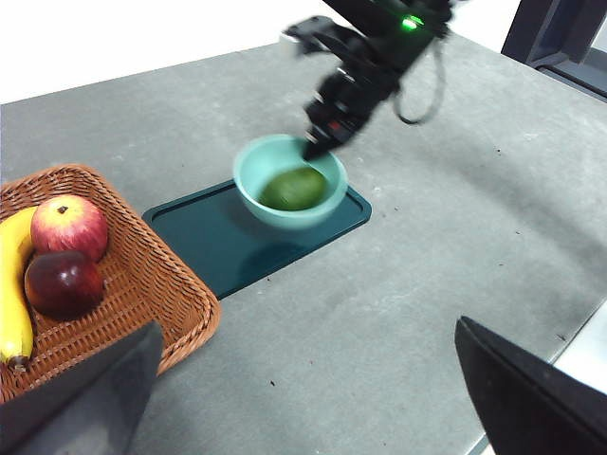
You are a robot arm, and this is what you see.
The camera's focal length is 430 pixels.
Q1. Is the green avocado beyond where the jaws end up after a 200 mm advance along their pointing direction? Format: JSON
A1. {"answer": true}

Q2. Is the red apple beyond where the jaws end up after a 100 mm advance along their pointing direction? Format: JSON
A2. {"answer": true}

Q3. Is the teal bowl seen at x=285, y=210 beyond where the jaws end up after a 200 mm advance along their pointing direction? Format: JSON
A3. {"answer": true}

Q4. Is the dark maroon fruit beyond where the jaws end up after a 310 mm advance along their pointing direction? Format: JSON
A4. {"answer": false}

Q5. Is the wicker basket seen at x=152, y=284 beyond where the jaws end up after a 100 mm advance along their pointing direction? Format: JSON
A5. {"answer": true}

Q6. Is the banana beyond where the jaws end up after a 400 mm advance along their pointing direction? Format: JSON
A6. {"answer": false}

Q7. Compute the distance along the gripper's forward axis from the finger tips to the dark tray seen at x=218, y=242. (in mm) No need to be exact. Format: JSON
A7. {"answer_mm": 370}

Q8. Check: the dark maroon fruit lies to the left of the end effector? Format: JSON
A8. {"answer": true}

